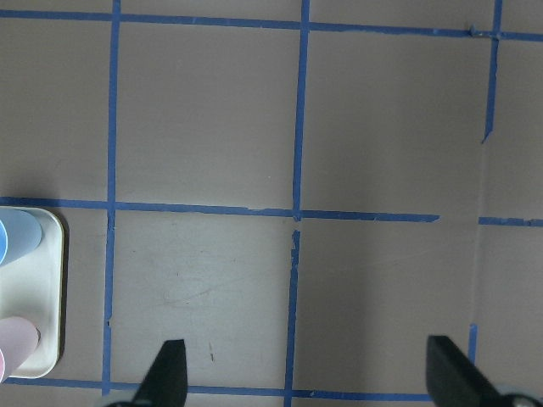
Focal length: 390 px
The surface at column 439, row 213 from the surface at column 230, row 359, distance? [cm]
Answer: 33.4 centimetres.
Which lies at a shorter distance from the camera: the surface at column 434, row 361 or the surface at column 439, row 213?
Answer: The surface at column 434, row 361.
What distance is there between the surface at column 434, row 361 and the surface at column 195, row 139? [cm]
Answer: 42.3 centimetres.
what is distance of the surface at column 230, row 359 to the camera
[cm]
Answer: 51.9 centimetres.
